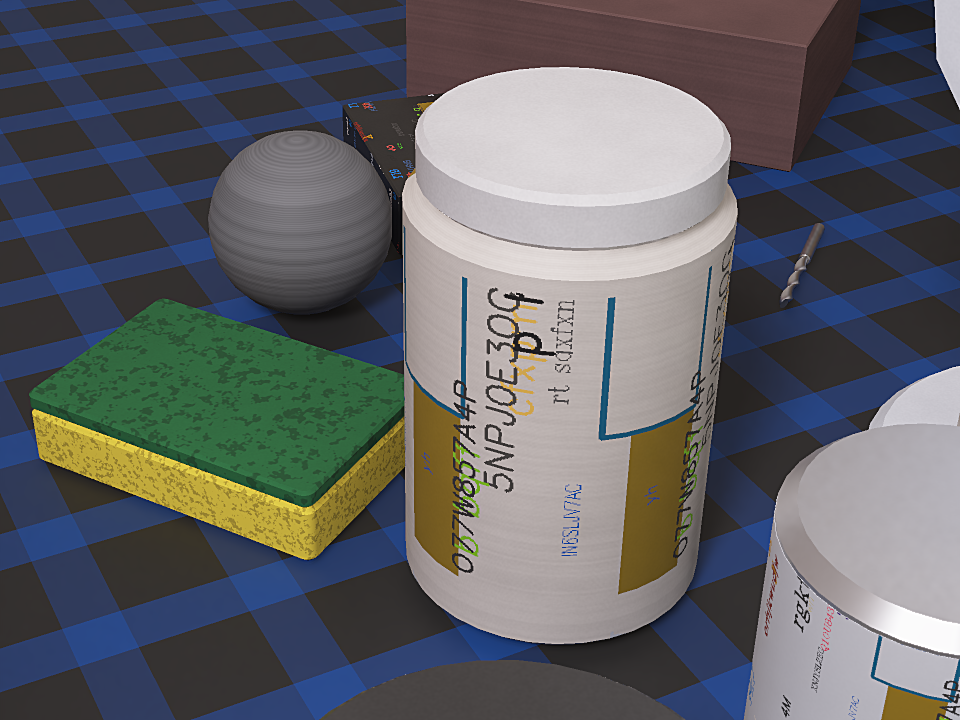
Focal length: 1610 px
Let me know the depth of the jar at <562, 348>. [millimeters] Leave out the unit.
392
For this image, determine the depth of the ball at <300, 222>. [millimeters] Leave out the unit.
555
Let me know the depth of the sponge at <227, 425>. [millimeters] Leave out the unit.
492
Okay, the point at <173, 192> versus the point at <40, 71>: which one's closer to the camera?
point at <173, 192>
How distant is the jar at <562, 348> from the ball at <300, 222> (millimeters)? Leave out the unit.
188
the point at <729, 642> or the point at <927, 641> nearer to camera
point at <927, 641>
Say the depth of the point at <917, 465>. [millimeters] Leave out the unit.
341
